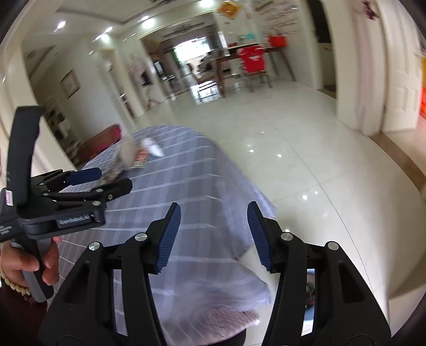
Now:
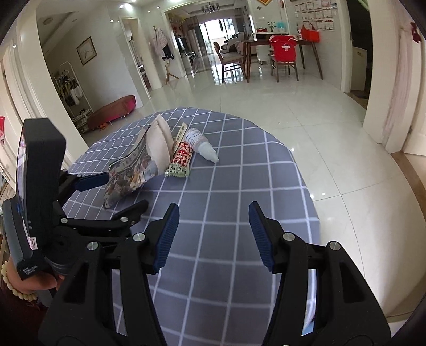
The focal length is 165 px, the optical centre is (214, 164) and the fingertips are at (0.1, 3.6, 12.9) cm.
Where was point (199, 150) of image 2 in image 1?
[152, 152]
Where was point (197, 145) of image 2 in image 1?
[149, 147]
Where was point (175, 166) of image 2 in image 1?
[138, 162]
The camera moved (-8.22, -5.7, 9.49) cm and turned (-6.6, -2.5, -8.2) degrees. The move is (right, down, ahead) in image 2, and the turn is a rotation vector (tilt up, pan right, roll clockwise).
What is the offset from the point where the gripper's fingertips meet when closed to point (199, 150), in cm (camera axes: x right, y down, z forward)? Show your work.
Match in image 1: (152, 152)
Lens distortion: too large to triangulate
Depth ≈ 20.9 cm
Right of the camera = (x − centre x) × depth / focal length = (199 − 214) × 20.9 / 165 = -1.9 cm
Down from the camera = (y − centre y) × depth / focal length = (150 − 164) × 20.9 / 165 = -1.8 cm
From the fingertips = (right, down, depth) − fingertips = (-1.9, -1.8, 20.9) − (0.1, 3.6, 12.9) = (-2.0, -5.4, 8.0) cm
Would the fingertips close on that exact spot? no
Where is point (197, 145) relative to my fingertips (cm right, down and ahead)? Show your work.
Match in image 1: (149, 147)
Lens distortion: too large to triangulate
Depth ≈ 20.9 cm
Right of the camera = (x − centre x) × depth / focal length = (197 − 214) × 20.9 / 165 = -2.2 cm
Down from the camera = (y − centre y) × depth / focal length = (145 − 164) × 20.9 / 165 = -2.4 cm
From the fingertips = (right, down, depth) − fingertips = (-2.2, -2.4, 20.9) − (0.1, 3.6, 12.9) = (-2.3, -6.0, 8.0) cm
Would the fingertips close on that exact spot? no
